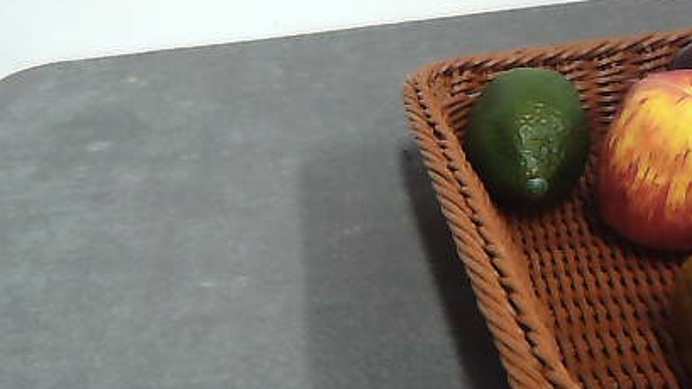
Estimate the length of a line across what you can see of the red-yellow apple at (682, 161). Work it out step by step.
True size ~ 7.6 cm
Edge pixels: (682, 68), (682, 251)
Size in the image = 251 - 68 = 183 px
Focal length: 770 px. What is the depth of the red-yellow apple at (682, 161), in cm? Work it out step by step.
Depth = focal length * true size / size in the image = 770 * 7.6 / 183 = 32.0 cm
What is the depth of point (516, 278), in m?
0.249
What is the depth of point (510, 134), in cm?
35.1
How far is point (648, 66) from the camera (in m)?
0.406
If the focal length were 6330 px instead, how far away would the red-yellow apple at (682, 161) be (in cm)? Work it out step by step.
Depth = focal length * true size / size in the image = 6330 * 7.6 / 183 = 262.9 cm
